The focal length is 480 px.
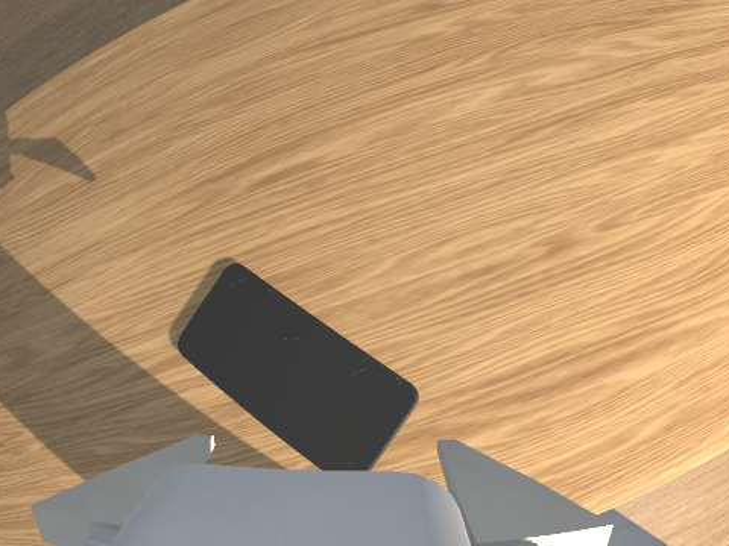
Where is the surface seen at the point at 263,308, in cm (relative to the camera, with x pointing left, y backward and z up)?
(6.6, -31.1, -2.3)

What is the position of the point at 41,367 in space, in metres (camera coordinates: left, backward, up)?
(0.275, -0.342, -0.081)

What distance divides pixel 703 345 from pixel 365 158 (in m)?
0.268

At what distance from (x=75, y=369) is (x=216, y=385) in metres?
0.134

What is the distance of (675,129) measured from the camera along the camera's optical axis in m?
0.300

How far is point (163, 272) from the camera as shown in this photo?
0.341m

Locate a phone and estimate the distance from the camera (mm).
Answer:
(296, 373), 296 mm

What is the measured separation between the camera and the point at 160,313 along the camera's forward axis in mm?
333

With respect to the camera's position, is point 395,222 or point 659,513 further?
point 659,513

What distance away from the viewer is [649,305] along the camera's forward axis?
275 mm

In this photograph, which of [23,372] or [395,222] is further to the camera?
[23,372]

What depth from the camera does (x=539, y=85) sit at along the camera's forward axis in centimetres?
32.7

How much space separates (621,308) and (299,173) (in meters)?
0.240

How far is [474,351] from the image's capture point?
289mm

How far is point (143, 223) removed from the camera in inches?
13.99

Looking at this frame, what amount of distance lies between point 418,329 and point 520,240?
0.289 feet

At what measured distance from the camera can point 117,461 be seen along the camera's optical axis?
31.0 centimetres
